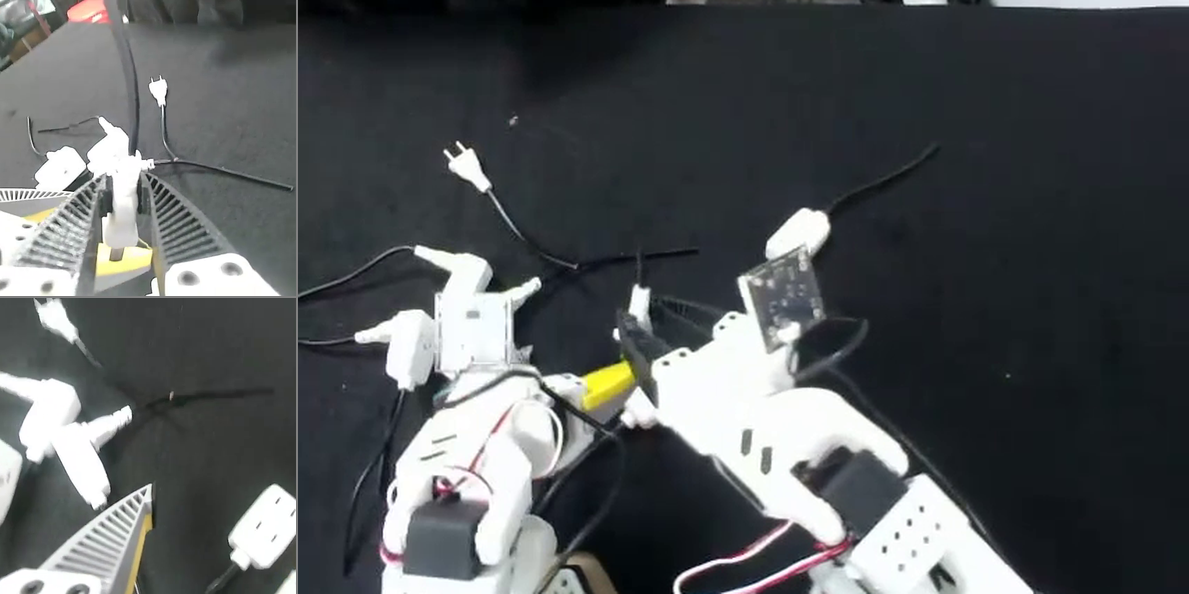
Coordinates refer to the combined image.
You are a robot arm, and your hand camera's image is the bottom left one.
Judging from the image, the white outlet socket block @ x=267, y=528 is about 61 millimetres long.
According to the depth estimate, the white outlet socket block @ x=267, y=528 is 176 millimetres from the camera.
